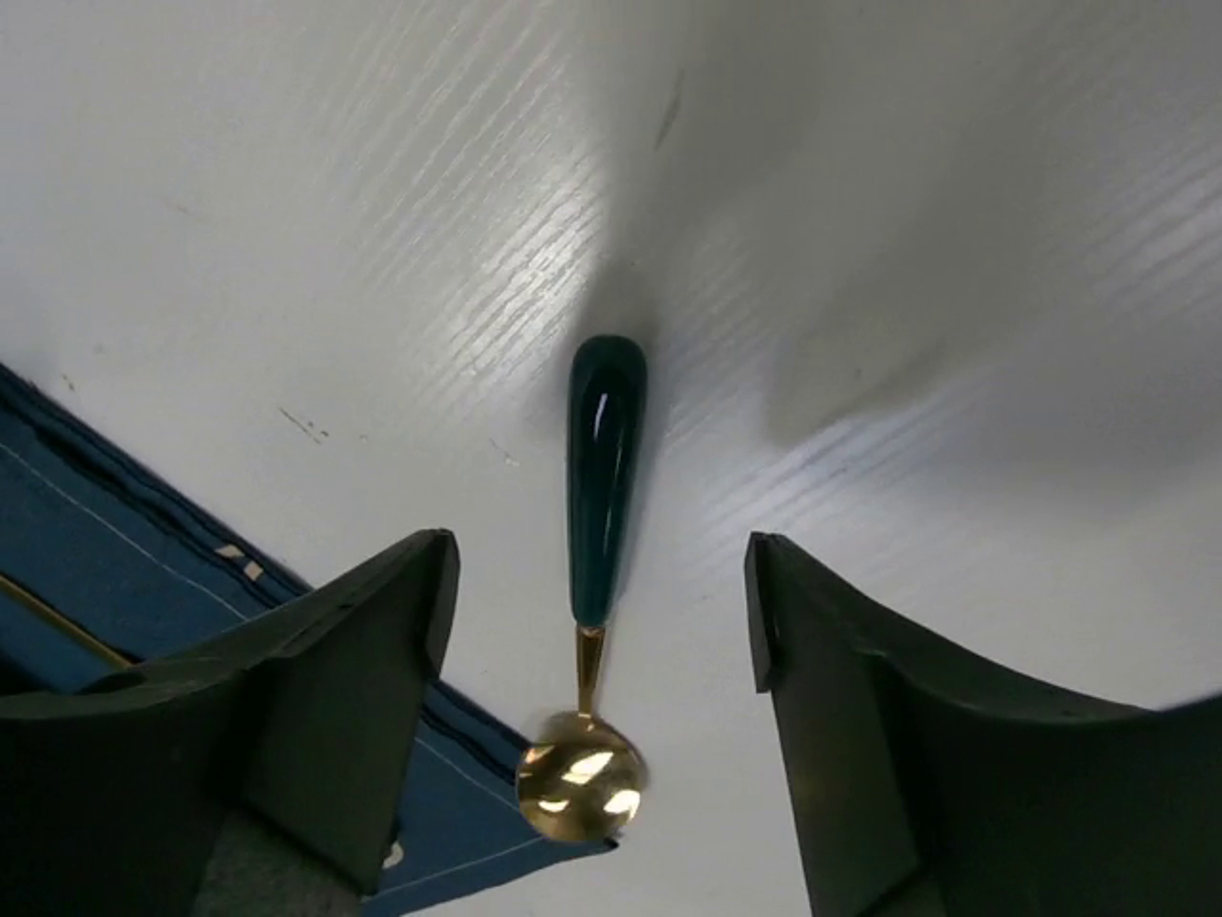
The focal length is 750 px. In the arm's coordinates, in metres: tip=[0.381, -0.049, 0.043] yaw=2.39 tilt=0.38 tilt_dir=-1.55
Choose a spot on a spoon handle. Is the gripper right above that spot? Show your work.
Spoon handle: at (608, 377)
Where the gripper would land: (625, 492)
Offset right in the image ≈ -0.003 m
Offset up in the image ≈ 0.027 m
Image right, in the arm's axes = (cos(yaw), sin(yaw)) = (cos(2.39), sin(2.39)) = (-0.731, 0.683)
Image up, in the arm's axes = (-sin(yaw), cos(yaw)) = (-0.683, -0.731)
Move = offset right · image right + offset up · image up = -0.003 · (-0.731, 0.683) + 0.027 · (-0.683, -0.731) = (-0.016, -0.022) m
New position = tip + move = (0.381, -0.049) + (-0.016, -0.022) = (0.365, -0.071) m
Distance to move = √((-0.016)² + (-0.022)²) = 0.027 m
Lined up (within 0.02 m)? 0.027 ≥ 0.02, so no
